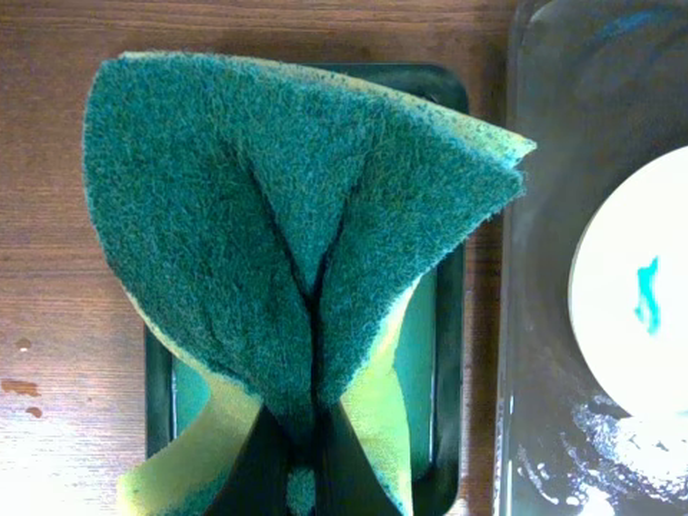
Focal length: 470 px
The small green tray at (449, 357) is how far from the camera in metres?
0.296
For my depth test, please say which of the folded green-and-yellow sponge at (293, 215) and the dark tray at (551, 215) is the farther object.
dark tray
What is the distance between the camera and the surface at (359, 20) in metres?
0.308
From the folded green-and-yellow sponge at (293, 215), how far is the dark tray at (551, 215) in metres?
0.284
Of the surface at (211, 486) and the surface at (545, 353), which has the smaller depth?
surface at (211, 486)
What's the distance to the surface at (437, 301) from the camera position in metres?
0.309
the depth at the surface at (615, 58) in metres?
0.321
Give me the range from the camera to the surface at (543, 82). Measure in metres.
0.318
